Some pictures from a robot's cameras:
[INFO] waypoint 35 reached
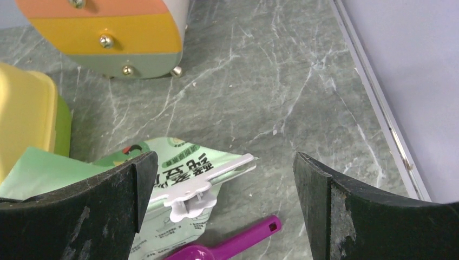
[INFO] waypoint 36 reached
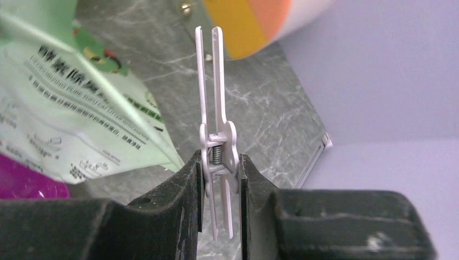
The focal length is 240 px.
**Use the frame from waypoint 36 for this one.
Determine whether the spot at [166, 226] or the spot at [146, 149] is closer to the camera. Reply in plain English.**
Between the spot at [166, 226] and the spot at [146, 149], the one closer to the camera is the spot at [166, 226].

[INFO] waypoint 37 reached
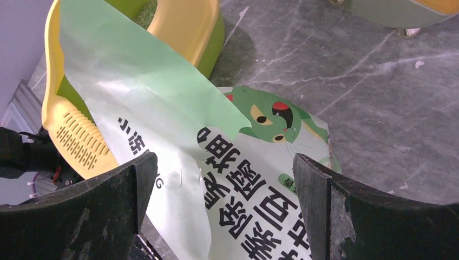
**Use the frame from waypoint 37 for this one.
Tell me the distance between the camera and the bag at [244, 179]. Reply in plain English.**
The bag at [244, 179] appears at a camera distance of 18.8 cm.

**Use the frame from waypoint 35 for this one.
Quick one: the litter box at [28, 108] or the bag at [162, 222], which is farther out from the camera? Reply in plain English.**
Of the two, the bag at [162, 222] and the litter box at [28, 108], the farther is the litter box.

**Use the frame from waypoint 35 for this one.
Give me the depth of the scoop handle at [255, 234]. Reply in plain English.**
The estimated depth of the scoop handle at [255, 234] from the camera is 34.5 cm.

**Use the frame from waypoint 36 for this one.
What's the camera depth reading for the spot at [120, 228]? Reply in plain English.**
The spot at [120, 228] lies at roughly 4.4 cm from the camera.

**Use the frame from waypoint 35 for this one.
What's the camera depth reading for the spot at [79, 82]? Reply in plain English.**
The spot at [79, 82] sits 51.4 cm from the camera.

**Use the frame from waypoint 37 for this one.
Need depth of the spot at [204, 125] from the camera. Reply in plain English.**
The distance from the camera to the spot at [204, 125] is 14.5 cm.

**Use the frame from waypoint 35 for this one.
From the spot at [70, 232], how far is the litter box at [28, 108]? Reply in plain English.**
The actual distance between the spot at [70, 232] and the litter box at [28, 108] is close to 39.5 cm.

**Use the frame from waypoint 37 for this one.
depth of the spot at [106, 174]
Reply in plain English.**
The distance from the camera to the spot at [106, 174] is 10.8 cm.

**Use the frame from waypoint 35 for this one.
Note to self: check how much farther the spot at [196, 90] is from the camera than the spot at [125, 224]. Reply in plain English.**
The depth of the spot at [196, 90] minus the depth of the spot at [125, 224] comes out to 37.7 cm.

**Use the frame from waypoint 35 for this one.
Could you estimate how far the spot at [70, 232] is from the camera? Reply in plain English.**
The distance from the camera to the spot at [70, 232] is 7.3 cm.

